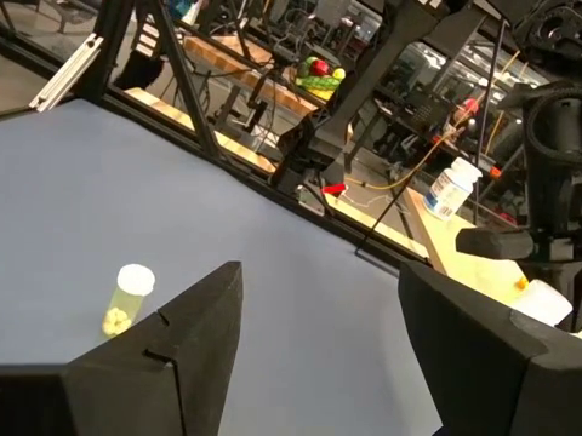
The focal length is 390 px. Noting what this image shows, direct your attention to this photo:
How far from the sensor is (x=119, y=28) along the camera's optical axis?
603mm

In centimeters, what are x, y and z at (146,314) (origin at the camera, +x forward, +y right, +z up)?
(35.9, -13.1, -8.7)

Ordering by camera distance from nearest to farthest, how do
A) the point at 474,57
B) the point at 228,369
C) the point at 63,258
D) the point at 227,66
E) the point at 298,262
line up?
1. the point at 228,369
2. the point at 63,258
3. the point at 298,262
4. the point at 227,66
5. the point at 474,57

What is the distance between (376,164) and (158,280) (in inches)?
136.81

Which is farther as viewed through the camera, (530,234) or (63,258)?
(63,258)

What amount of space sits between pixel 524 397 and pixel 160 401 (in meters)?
0.06

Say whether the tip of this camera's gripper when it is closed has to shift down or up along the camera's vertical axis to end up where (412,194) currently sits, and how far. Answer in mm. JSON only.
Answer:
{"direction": "up", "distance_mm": 54}

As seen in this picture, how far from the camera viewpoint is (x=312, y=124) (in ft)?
2.10

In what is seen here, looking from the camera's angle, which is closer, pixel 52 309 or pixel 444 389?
pixel 444 389

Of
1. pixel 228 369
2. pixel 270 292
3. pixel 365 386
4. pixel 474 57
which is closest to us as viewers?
pixel 228 369

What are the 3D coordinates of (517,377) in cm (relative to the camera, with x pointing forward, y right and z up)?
(6.4, 3.7, -2.6)

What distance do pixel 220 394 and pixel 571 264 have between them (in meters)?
0.34

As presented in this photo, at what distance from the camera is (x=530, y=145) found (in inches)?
12.93

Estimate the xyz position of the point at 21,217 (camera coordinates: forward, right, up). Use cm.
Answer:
(37.9, -26.0, 0.1)

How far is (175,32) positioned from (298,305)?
0.46m

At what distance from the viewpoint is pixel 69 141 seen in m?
0.53

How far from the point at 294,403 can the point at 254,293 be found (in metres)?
0.14

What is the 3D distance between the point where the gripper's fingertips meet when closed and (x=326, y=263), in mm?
505

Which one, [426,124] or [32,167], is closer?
[32,167]

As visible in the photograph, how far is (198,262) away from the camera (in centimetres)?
45.9

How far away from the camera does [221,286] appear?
88mm

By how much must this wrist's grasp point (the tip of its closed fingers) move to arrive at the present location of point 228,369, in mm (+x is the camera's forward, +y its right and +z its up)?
(-20, -25, -16)

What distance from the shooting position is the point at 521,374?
6.3cm

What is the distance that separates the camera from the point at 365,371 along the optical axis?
1.468 ft

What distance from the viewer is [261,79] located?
1682 mm

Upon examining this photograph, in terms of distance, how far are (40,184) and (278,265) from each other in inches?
11.64

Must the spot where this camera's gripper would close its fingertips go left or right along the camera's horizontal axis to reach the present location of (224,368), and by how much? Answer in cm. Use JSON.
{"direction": "left", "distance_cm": 2.6}
